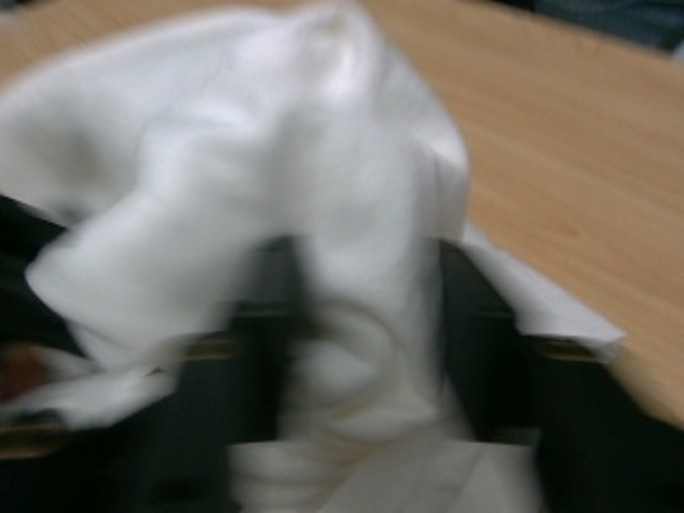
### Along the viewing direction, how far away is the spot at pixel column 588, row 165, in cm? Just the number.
26.4

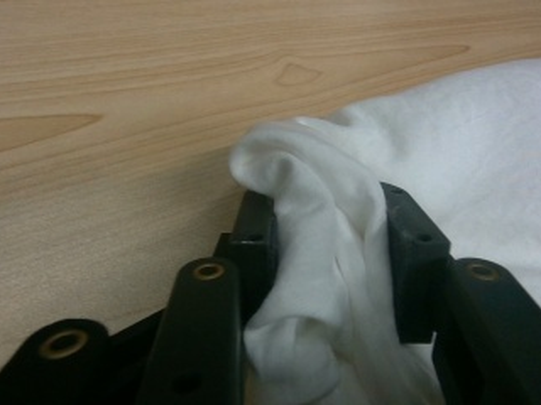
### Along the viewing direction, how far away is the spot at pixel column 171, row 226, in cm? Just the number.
10.8

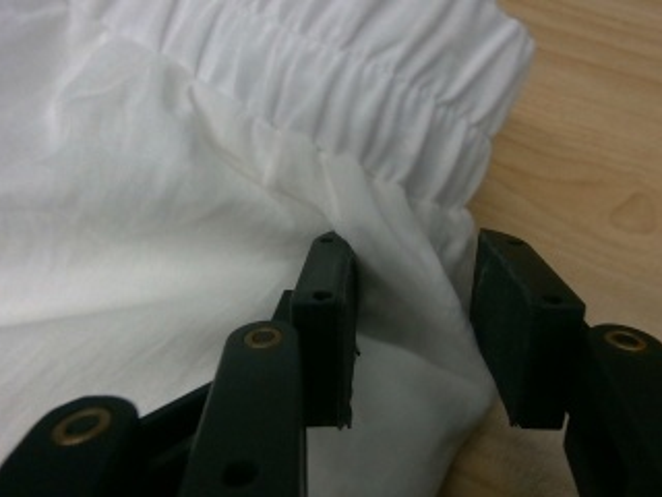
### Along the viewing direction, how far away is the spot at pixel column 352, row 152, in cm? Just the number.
10.8

